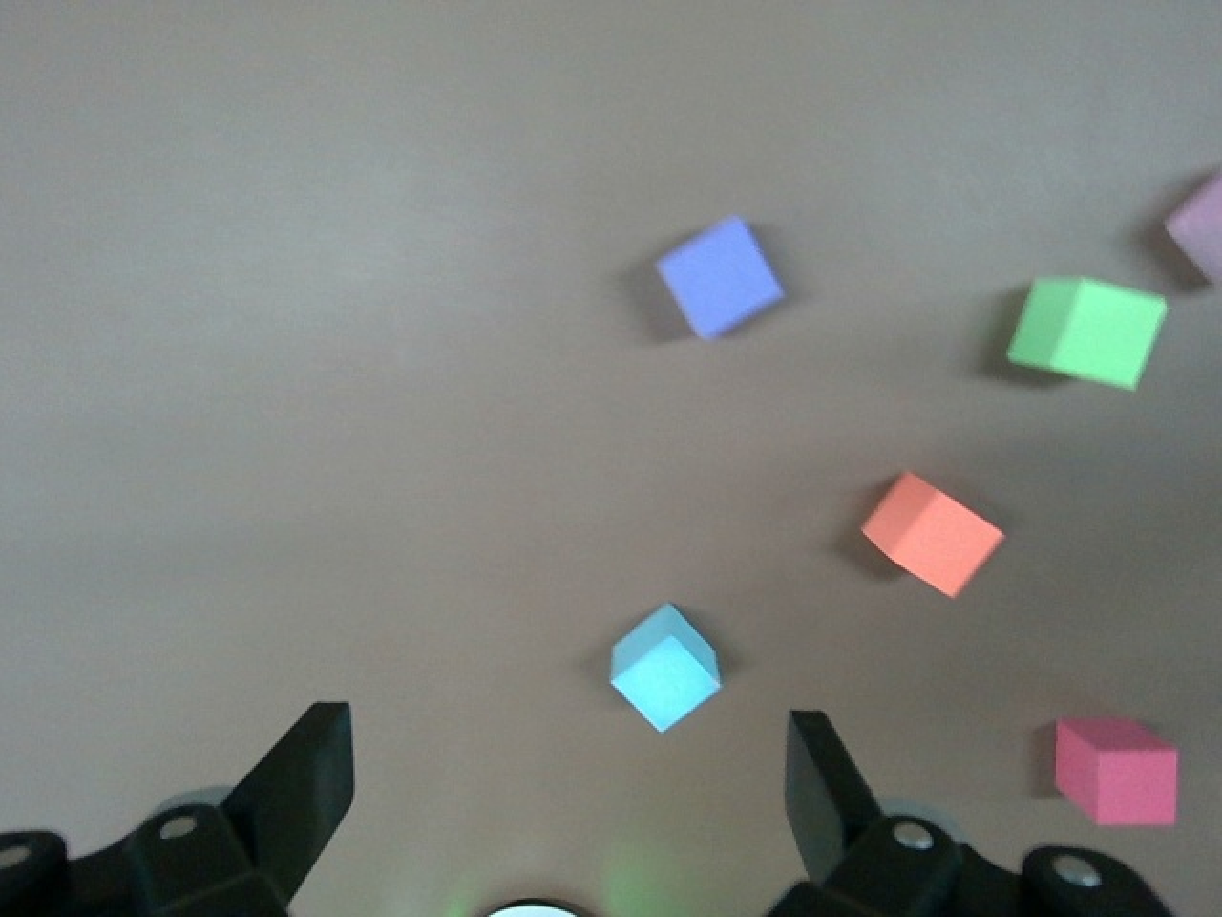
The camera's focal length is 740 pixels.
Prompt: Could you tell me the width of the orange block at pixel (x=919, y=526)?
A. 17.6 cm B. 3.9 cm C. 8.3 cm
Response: C

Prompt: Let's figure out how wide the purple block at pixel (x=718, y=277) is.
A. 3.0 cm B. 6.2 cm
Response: B

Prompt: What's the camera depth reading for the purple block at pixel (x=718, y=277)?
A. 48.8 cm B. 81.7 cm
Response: A

